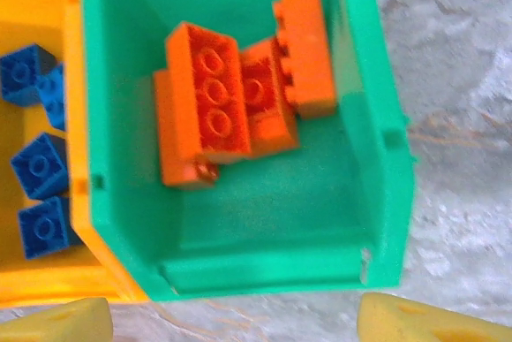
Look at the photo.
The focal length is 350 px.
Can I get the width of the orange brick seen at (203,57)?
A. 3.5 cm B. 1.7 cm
A. 3.5 cm

